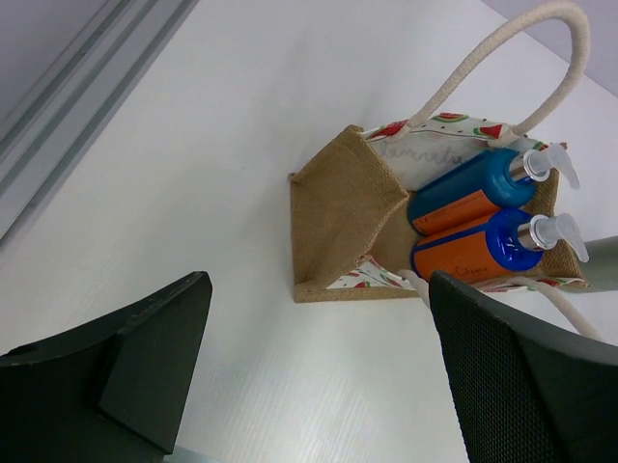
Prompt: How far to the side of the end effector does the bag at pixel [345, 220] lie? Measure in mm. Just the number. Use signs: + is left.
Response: -27

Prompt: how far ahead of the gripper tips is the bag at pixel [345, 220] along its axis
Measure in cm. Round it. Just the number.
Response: 15

